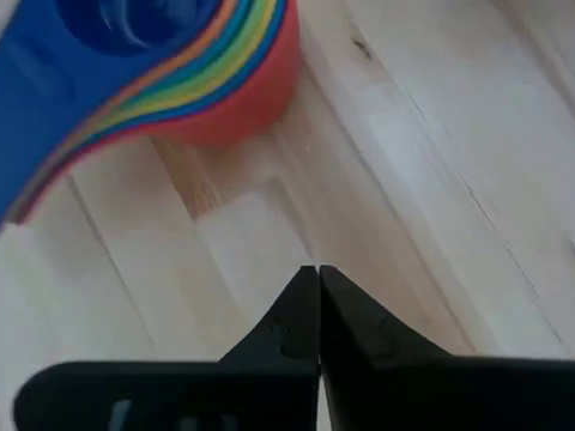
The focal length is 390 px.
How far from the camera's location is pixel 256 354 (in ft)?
0.200

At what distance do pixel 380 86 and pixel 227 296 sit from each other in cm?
11.0

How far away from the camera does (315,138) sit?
16.8cm

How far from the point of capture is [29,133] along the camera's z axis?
0.366ft

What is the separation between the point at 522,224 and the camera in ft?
0.503

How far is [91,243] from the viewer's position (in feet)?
0.596

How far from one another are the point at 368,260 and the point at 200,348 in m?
0.082

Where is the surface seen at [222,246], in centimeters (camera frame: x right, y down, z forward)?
(-2.9, 1.3, 17.2)

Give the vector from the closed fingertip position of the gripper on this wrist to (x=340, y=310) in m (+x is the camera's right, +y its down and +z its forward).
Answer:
(0.002, 0.000, -0.031)

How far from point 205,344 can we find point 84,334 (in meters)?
0.060

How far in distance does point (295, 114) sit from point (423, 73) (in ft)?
0.180

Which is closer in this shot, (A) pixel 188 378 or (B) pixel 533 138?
(A) pixel 188 378

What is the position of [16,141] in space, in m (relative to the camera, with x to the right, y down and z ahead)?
(-0.080, -0.022, 0.113)

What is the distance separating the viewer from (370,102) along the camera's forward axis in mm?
165

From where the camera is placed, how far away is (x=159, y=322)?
17.4cm

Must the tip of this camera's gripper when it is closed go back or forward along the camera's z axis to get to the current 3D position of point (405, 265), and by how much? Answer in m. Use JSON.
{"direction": "forward", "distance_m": 0.050}

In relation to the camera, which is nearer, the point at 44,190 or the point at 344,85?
the point at 44,190

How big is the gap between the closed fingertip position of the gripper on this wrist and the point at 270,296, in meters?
0.062

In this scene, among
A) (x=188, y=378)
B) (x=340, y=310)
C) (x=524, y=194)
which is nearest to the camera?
(x=188, y=378)

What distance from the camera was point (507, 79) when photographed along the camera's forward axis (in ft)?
0.514

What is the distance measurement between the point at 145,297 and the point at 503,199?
0.157 metres

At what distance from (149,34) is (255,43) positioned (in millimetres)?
30

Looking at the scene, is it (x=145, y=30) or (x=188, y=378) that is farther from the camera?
(x=145, y=30)

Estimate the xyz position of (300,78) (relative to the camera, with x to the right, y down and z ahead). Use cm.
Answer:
(0.5, -5.9, 17.0)

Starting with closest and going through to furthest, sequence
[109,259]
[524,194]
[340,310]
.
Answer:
[340,310] → [524,194] → [109,259]

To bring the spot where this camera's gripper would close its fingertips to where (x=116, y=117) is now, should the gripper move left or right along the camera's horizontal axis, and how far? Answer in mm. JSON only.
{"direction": "left", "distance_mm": 57}

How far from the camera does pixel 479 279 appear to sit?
0.155m
